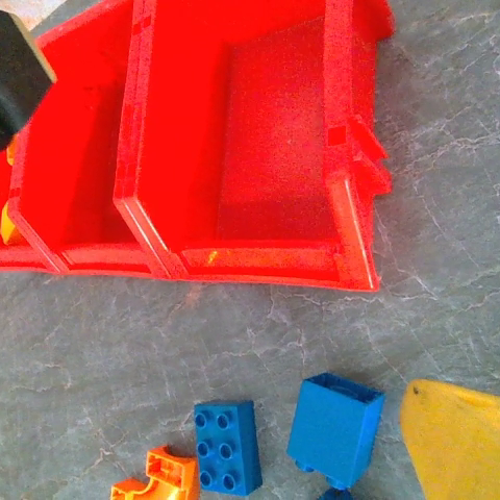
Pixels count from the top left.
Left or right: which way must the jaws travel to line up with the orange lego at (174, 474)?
left
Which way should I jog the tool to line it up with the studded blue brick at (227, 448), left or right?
right
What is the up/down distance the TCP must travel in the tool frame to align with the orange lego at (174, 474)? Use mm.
down: 172
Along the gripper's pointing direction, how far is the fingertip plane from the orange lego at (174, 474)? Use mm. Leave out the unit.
101
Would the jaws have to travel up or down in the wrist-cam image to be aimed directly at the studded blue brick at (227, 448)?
down
